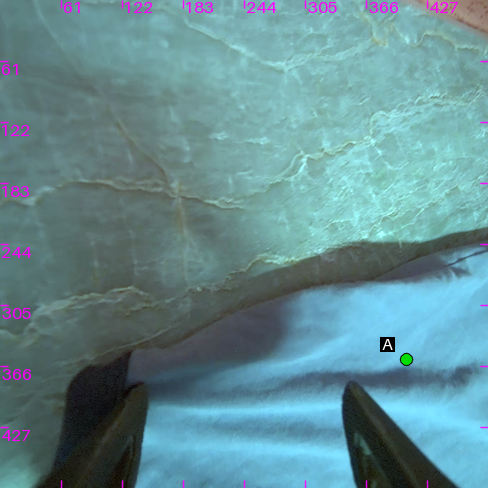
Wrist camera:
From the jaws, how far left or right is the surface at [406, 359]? right: 9.7 centimetres
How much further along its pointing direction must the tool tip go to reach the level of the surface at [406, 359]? 5.3 centimetres
